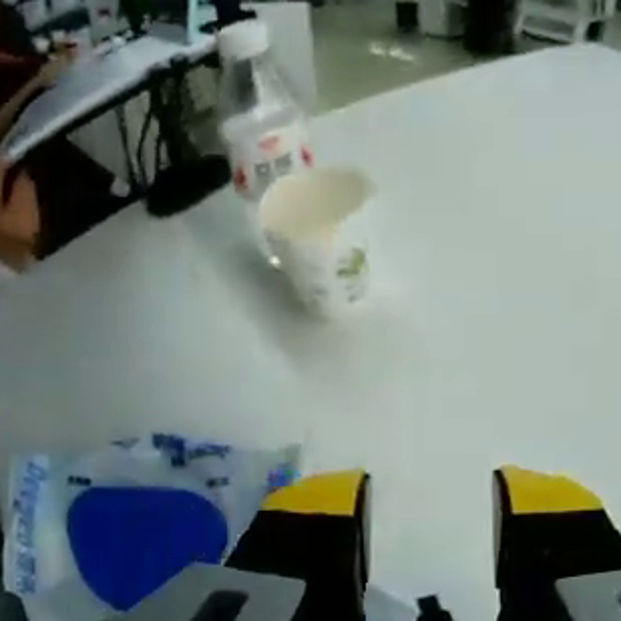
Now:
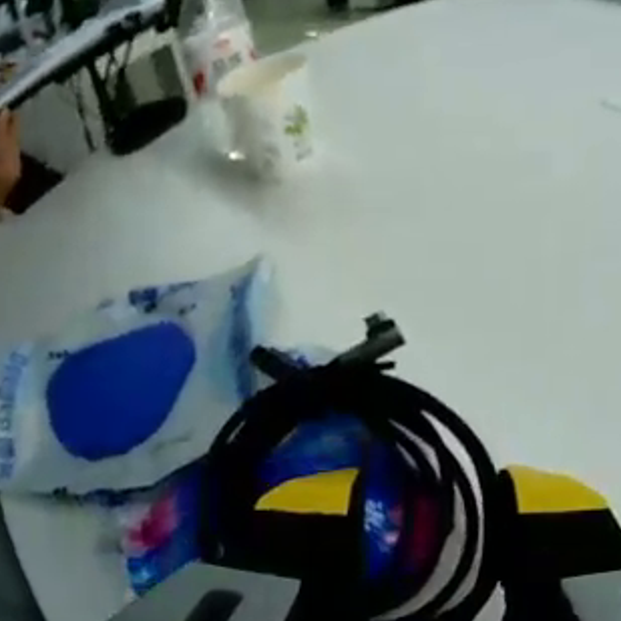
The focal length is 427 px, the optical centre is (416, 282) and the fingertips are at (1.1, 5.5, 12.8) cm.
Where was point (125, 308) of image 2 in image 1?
[150, 449]
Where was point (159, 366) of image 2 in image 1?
[188, 537]
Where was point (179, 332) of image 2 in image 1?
[210, 509]
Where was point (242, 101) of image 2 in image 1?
[287, 244]
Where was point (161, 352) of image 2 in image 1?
[190, 522]
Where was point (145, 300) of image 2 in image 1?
[172, 448]
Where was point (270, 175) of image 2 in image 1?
[316, 312]
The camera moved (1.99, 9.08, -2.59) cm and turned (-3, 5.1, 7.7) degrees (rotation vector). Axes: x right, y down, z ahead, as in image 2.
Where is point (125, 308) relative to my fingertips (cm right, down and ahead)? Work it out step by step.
Same point in image 1: (150, 449)
Lens distortion: too large to triangulate
Depth ≈ 21.6 cm
Right of the camera ≈ -17.7 cm
Down from the camera ≈ 1.6 cm
From the fingertips = (right, down, depth) - fingertips = (-17.7, 1.6, 21.6) - (1.1, 5.5, 12.8) = (-18.8, -3.9, 8.8) cm
Between the fingers? no
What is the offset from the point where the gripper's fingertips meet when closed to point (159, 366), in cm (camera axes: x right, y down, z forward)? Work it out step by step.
Same point in image 1: (188, 537)
Lens distortion: too large to triangulate
Depth ≈ 18.1 cm
Right of the camera ≈ -12.7 cm
Down from the camera ≈ 4.2 cm
From the fingertips = (right, down, depth) - fingertips = (-12.7, 4.2, 18.1) - (1.1, 5.5, 12.8) = (-13.8, -1.3, 5.3) cm
Between the fingers? no
